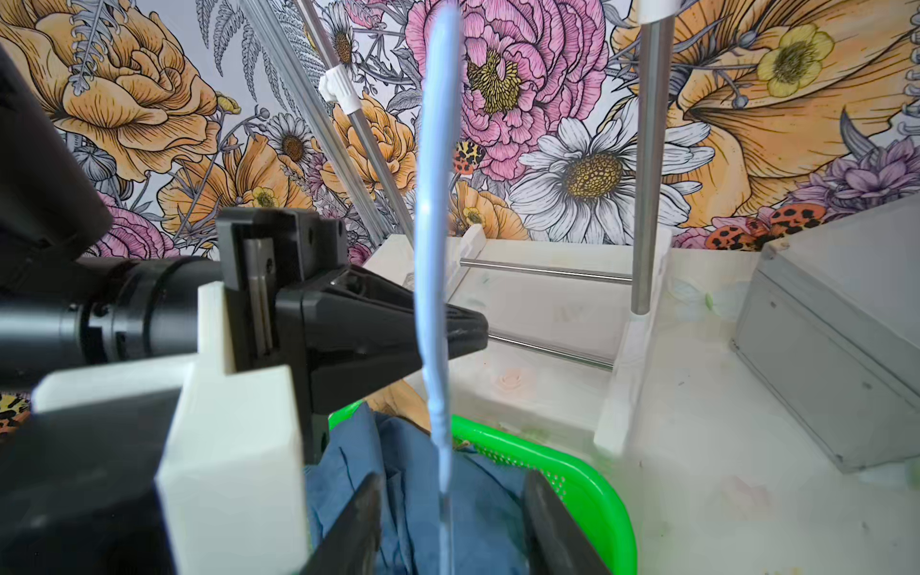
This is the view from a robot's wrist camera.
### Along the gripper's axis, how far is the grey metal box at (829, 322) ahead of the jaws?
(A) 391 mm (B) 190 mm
(B) 190 mm

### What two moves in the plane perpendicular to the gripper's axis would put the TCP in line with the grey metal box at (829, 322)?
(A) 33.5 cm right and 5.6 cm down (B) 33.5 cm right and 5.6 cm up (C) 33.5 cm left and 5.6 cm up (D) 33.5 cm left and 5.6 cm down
(A) 33.5 cm right and 5.6 cm down

